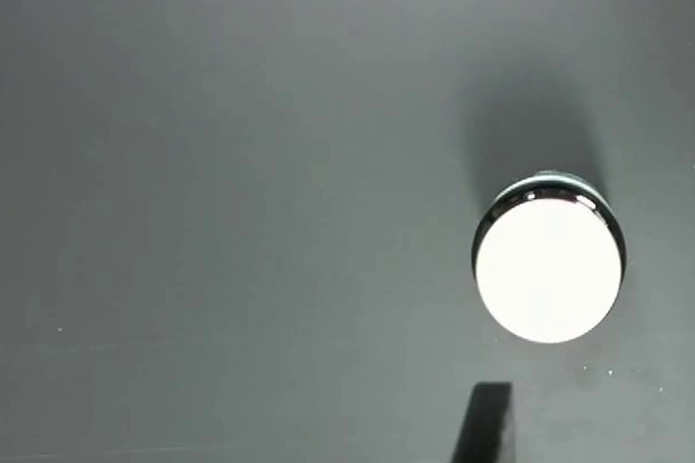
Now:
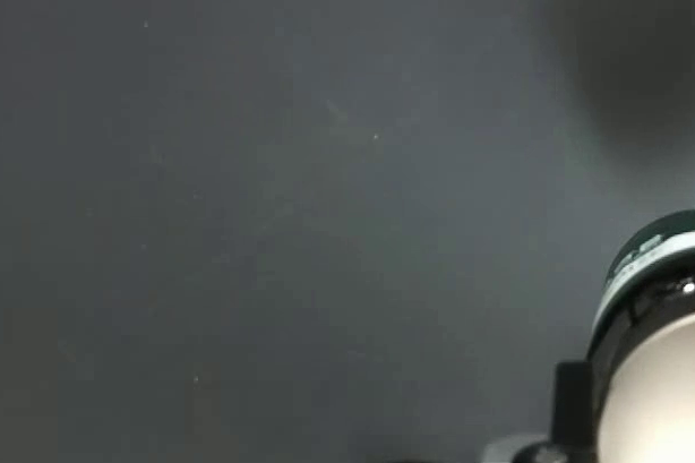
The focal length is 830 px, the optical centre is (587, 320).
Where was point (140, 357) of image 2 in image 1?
out of view
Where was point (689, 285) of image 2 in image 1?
moved
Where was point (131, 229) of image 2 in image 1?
out of view
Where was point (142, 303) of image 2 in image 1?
out of view
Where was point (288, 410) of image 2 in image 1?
out of view
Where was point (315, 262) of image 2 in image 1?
out of view
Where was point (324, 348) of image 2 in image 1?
out of view
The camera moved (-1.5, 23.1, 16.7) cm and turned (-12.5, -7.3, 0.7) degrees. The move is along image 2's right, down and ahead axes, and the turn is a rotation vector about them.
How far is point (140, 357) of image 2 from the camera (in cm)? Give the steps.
Match in image 1: out of view, so can't triangulate
Depth: about 45.0 cm
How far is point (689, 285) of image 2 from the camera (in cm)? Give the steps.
Match in image 1: it moved, so can't triangulate
Depth: about 16.9 cm
